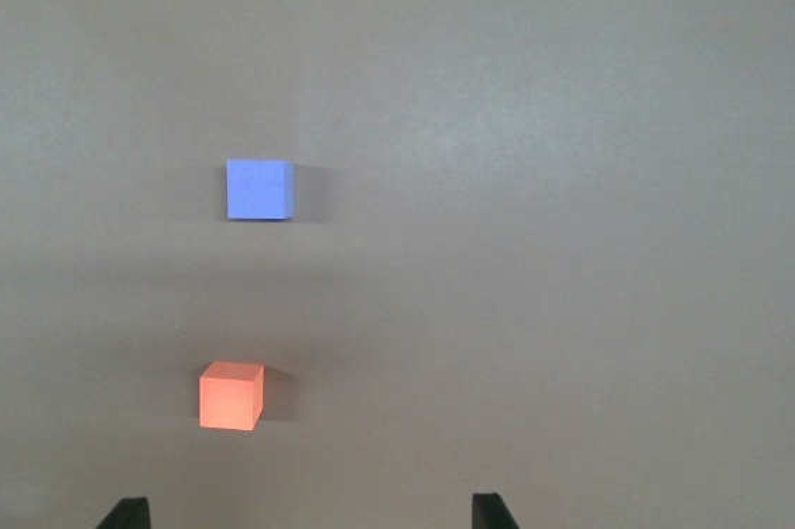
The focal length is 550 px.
Q1. Report the depth value at the blue block at (261, 184). In cm, please. Roughly is fine. Tell me briefly.
A1. Maybe 56 cm.

Q2. Jaw opening for the orange block at (229, 384)? In cm, please. Roughly is fine. Tell me briefly.
A2. Around 7 cm, I'd say.

Q3. How far should the jaws open to grab the blue block at (261, 184)? In cm, please. Roughly is fine. Tell me briefly.
A3. The blue block at (261, 184): about 7 cm.

